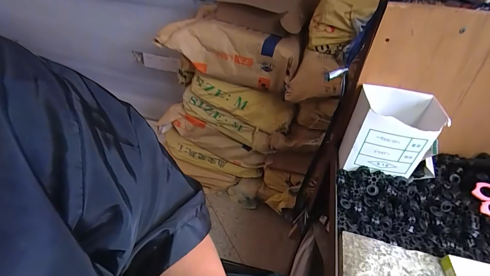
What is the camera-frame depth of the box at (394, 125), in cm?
46.2
